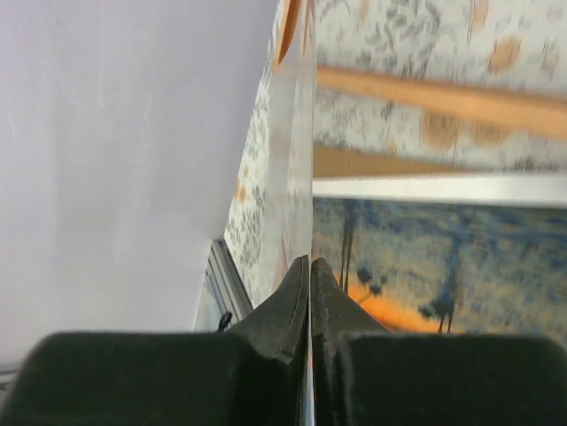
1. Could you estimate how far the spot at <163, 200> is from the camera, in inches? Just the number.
26.9
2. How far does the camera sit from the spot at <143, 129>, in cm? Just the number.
61.4
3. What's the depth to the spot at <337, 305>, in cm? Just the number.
9.2
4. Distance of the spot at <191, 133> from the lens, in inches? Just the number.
25.2
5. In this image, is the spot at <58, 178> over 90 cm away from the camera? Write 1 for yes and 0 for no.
0
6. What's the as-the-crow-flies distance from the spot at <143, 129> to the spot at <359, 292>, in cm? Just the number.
45.2
